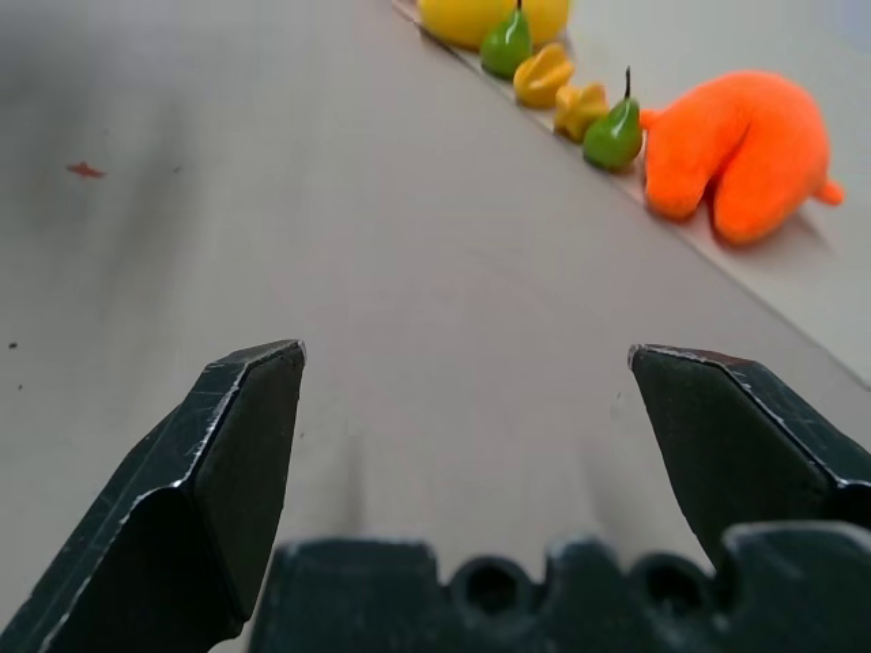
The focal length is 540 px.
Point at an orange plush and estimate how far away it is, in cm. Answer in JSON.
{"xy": [735, 150], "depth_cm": 26.4}
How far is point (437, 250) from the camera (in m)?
0.225
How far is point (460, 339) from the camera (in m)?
0.198
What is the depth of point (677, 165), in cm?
26.3
